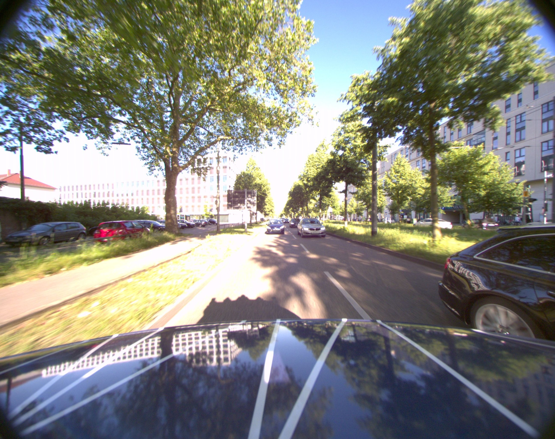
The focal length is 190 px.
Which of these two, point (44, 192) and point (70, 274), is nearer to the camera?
point (70, 274)

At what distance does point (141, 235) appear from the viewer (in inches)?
461

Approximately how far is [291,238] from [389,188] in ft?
68.4

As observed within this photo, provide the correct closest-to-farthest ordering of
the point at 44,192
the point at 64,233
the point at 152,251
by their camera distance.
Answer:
the point at 152,251 < the point at 64,233 < the point at 44,192

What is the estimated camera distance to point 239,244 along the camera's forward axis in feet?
37.5

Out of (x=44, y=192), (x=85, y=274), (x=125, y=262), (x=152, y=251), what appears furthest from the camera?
(x=44, y=192)

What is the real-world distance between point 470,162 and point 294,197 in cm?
2585

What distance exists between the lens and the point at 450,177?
1814 cm

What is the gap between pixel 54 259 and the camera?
602cm

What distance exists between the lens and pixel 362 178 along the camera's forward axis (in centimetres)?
1498

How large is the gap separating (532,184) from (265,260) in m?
49.4

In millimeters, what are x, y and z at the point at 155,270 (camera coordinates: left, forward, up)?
(3317, 5258, -1325)

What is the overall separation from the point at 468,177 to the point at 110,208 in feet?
140

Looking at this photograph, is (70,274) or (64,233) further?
(64,233)

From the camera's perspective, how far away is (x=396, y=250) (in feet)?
25.6

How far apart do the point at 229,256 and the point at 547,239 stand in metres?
7.57

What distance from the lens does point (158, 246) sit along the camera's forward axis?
994cm

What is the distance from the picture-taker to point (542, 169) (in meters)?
29.9

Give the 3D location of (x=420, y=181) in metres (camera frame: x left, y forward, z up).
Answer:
(-18.06, 24.81, 5.17)

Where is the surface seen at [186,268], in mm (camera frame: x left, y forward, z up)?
(2836, 5977, -1426)

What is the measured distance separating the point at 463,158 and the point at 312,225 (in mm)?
13946

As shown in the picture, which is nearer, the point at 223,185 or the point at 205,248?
the point at 205,248

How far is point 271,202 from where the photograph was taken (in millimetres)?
64910
